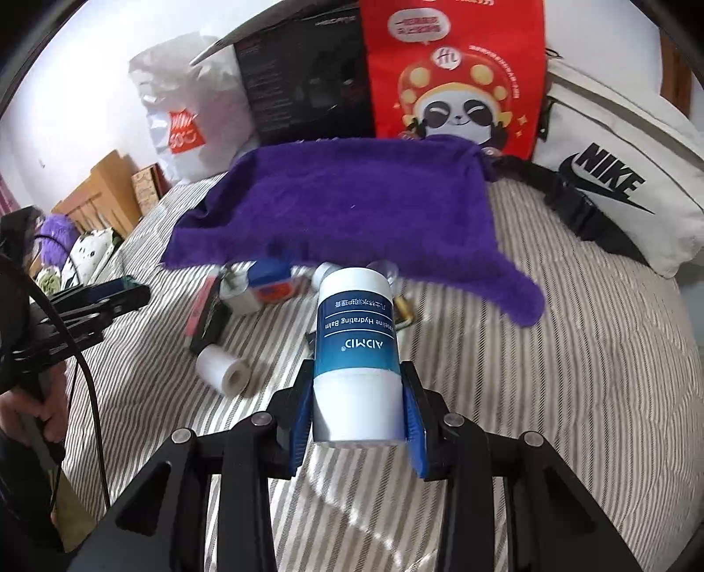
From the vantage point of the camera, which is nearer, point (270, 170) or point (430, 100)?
point (430, 100)

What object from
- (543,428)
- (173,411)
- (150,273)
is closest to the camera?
(543,428)

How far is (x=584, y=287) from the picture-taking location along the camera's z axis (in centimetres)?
18.8

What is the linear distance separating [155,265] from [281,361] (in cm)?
26.0

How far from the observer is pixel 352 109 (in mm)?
326

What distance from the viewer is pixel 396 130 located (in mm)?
322

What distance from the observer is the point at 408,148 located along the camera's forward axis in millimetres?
307

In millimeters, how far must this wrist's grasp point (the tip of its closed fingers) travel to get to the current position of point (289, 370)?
75

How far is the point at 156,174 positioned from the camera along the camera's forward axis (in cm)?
60.2

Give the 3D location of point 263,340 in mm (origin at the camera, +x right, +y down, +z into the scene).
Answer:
(-74, 32, 201)

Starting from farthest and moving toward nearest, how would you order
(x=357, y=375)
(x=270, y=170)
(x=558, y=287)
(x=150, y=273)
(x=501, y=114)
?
(x=270, y=170) → (x=150, y=273) → (x=501, y=114) → (x=558, y=287) → (x=357, y=375)

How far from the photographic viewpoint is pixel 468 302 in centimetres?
19.6

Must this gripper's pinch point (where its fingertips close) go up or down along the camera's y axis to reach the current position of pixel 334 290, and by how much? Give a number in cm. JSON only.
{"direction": "up", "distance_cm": 4.0}

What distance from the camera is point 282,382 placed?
178mm

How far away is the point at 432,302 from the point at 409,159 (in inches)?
8.46

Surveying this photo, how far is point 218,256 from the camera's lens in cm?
25.2

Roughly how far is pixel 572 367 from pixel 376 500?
16.3 cm

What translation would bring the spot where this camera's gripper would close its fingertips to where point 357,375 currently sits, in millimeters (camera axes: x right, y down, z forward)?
(-1, -10, -39)

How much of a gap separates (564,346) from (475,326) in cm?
7.7

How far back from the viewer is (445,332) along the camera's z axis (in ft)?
0.61

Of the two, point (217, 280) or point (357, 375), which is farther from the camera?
point (217, 280)

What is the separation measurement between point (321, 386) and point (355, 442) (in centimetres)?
2.3

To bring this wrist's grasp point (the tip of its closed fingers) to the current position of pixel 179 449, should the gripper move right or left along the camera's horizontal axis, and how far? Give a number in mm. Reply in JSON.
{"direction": "left", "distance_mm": 51}

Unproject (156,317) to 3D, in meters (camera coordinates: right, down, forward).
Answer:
(-0.217, 0.019, 0.233)

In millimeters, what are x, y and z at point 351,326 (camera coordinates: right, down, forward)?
(-3, 10, 102)

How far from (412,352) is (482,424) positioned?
69mm

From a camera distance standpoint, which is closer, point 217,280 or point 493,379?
point 493,379
